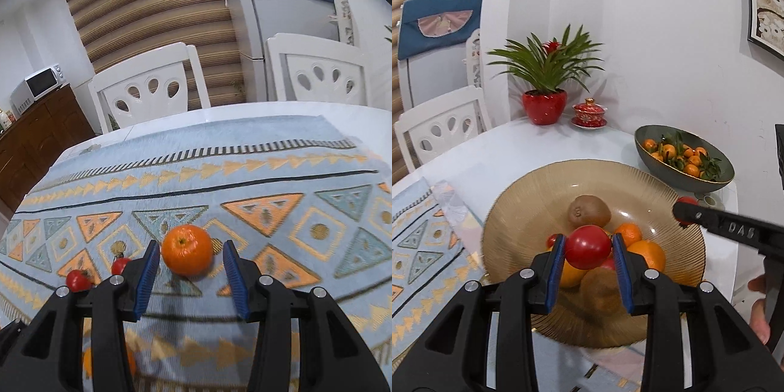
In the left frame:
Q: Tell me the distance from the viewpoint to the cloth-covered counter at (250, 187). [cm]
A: 18.8 centimeters
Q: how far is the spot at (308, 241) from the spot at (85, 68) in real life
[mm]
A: 1966 millimeters
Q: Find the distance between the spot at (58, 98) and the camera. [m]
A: 1.076 meters
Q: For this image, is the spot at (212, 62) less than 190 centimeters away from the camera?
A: Yes
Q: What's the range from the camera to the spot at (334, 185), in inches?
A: 6.4 inches
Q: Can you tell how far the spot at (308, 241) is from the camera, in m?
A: 0.137 meters
